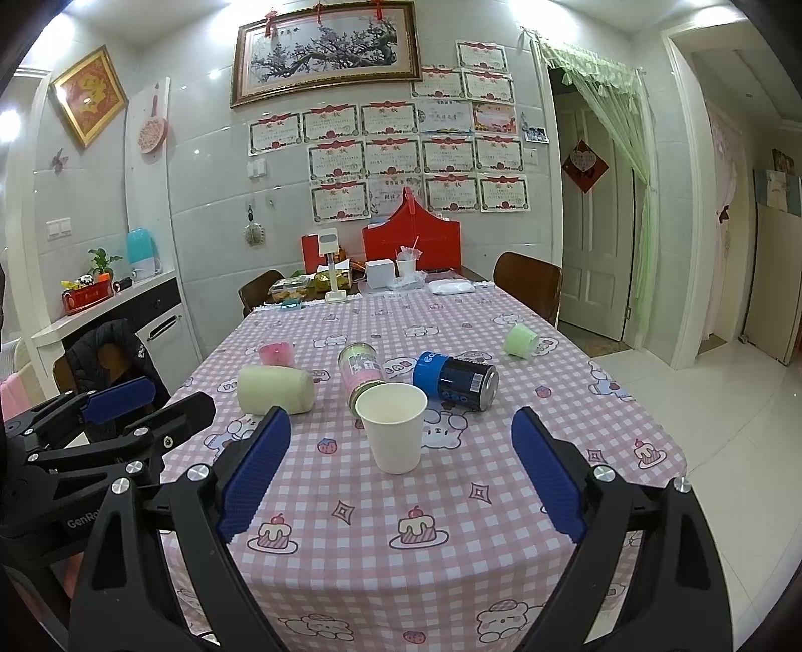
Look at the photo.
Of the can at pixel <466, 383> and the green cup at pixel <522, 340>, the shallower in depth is the can.
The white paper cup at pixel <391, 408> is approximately 6.1 centimeters in width.
